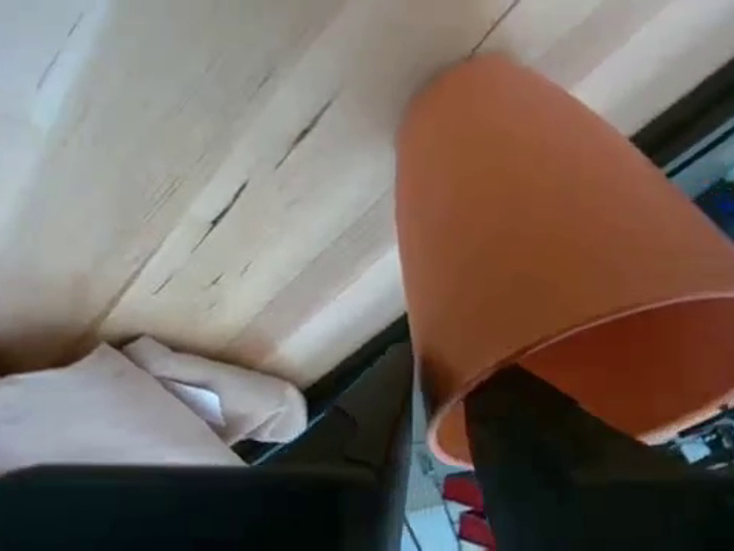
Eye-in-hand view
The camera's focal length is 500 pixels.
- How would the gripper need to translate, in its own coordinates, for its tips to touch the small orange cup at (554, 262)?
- right 1.9 centimetres, up 2.7 centimetres, back 1.2 centimetres
